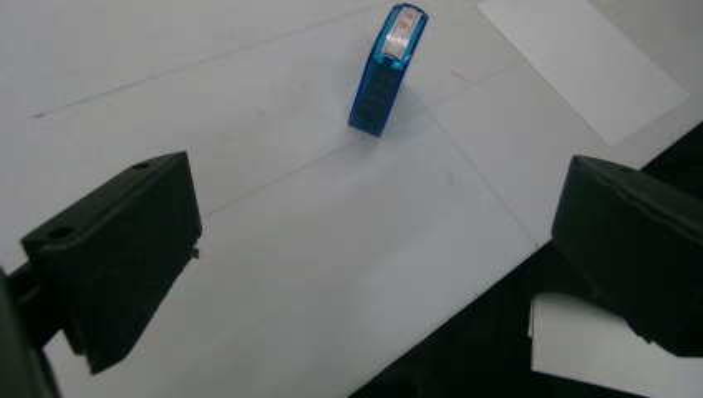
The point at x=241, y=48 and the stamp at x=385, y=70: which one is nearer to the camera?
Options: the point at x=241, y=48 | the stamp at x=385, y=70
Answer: the stamp at x=385, y=70
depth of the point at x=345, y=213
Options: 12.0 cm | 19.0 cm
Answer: 19.0 cm
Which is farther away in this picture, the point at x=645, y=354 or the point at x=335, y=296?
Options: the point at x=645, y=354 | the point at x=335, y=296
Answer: the point at x=645, y=354
